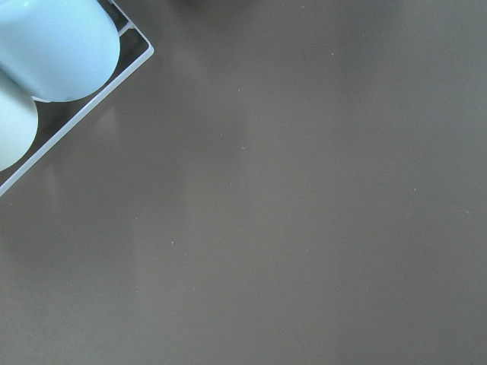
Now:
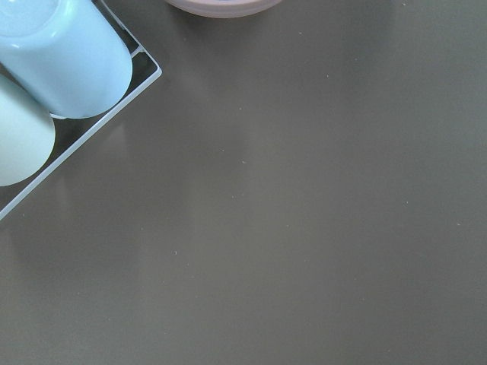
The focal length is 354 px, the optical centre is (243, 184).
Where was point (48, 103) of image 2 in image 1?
[27, 84]
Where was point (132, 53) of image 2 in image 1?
[120, 30]
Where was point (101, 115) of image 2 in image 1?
[89, 97]
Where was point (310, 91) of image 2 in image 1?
[314, 71]
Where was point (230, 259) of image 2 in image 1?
[228, 249]
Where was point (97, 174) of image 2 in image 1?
[87, 161]
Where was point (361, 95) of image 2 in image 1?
[368, 75]
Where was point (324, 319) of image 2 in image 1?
[326, 310]
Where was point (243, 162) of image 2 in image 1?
[242, 147]
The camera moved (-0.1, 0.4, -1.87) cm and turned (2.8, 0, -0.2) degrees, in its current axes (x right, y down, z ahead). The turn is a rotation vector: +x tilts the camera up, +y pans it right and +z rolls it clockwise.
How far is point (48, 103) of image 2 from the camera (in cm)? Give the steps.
Match in image 1: (27, 84)
Lens distortion: small
Corrected for the turn = (27, 84) rotated by (-2.8, 0, 0.2) degrees = (30, 102)
Shift in x = 30 − 48 = -18 px
Pixels from centre = 30 − 243 = -213 px
Depth = (focal length × move right − pixels from centre × move ahead) ÷ shift = (354 × (-0.1) − (-213) × (-1.87)) ÷ (-18) = (-35.4 − 398.31) ÷ (-18) = -433.71 ÷ (-18) = 24.1 cm
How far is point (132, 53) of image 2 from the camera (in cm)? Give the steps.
Match in image 1: (120, 30)
Lens distortion: small
Corrected for the turn = (120, 30) rotated by (-2.8, 0, 0.2) degrees = (123, 50)
Shift in x = 123 − 132 = -9 px, too small to triangulate
Depth ≈ 32.7 cm
